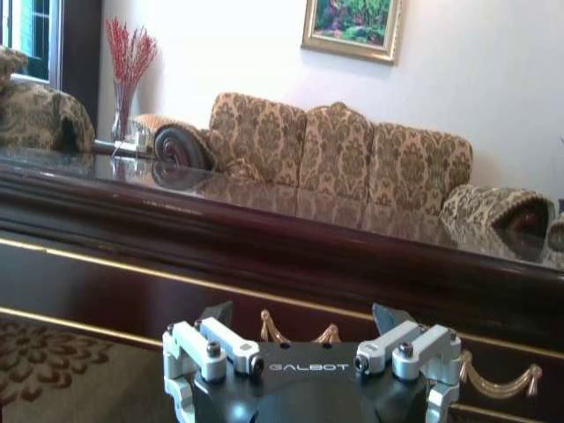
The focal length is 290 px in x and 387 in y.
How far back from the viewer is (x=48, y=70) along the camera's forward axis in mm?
2264

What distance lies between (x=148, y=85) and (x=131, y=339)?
2.552 m

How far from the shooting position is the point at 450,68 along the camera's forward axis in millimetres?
2429

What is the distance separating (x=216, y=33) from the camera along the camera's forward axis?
2538 mm

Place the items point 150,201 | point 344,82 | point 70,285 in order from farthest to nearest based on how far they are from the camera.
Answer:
point 344,82 → point 70,285 → point 150,201

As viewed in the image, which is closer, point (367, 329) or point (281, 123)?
point (367, 329)

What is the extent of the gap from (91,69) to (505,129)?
11.900 feet

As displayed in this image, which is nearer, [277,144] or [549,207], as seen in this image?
[549,207]

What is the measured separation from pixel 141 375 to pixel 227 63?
2.156 metres

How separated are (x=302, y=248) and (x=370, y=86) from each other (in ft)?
7.634

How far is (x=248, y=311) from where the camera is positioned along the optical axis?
0.483 meters

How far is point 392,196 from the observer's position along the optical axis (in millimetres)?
2140

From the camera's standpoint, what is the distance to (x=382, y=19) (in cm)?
242.7

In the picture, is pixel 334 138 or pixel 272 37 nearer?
pixel 334 138

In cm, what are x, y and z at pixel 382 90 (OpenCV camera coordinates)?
(84.4, -81.9, 247.5)

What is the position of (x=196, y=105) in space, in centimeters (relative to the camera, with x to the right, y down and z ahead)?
(-79.5, -75.3, 258.4)

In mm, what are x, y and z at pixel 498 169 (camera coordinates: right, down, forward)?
(1837, -300, 2442)

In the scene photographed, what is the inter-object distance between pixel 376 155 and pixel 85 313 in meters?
2.066

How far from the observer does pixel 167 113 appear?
2.601 m

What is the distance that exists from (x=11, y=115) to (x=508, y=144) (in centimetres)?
327.9

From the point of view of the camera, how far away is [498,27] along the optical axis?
2.387m

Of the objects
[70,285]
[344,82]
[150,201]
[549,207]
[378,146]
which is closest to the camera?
[150,201]

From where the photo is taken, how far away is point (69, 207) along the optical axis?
0.464m
